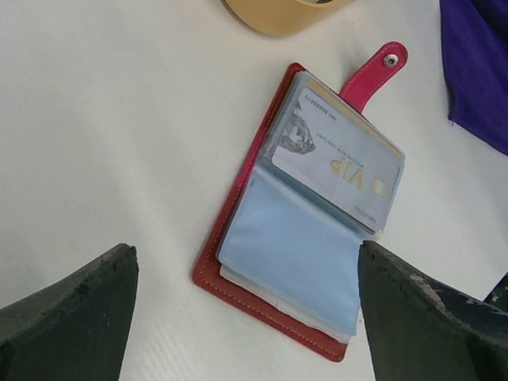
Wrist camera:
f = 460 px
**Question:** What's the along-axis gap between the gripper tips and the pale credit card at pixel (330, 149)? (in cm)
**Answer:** About 11.4 cm.

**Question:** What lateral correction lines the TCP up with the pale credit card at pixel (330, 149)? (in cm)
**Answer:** 4.9 cm right.

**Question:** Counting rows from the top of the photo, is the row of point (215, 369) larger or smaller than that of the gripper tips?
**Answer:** Larger.

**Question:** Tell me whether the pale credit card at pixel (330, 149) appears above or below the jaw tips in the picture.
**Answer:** Above.

